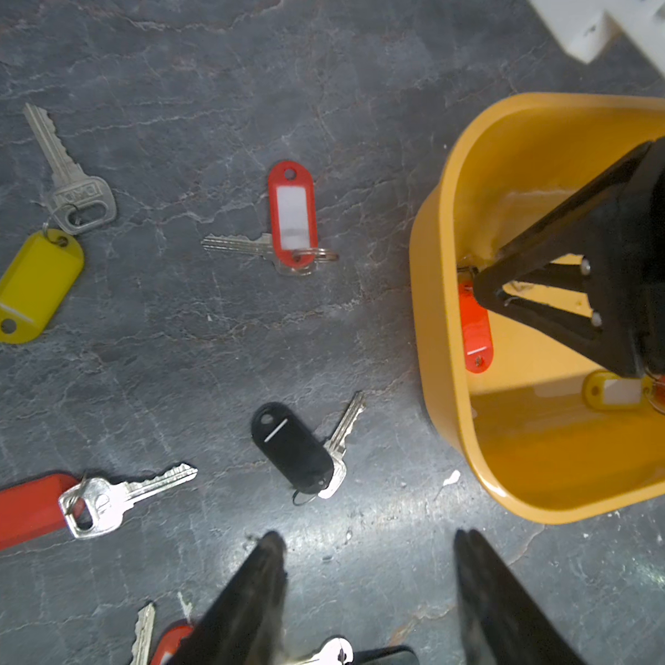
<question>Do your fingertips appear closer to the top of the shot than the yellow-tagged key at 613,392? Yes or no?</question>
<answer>No</answer>
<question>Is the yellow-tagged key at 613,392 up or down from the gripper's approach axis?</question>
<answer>down</answer>
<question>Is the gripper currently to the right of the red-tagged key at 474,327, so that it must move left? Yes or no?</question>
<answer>No</answer>
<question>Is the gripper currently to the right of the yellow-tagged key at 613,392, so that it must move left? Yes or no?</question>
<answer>No</answer>
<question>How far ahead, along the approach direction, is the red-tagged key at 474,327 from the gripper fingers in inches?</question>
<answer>4.8</answer>
